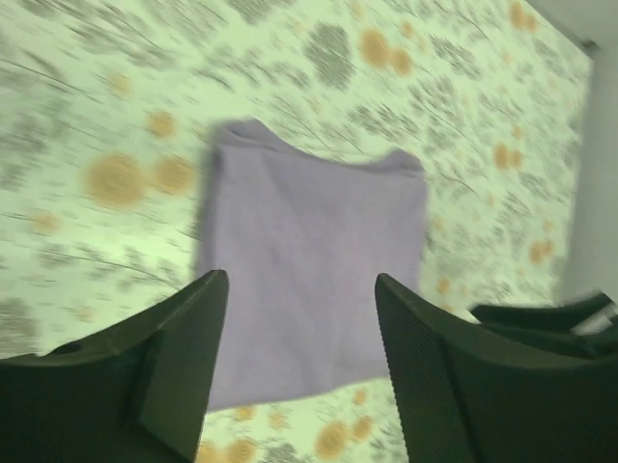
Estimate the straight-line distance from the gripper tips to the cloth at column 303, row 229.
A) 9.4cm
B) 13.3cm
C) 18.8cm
C) 18.8cm

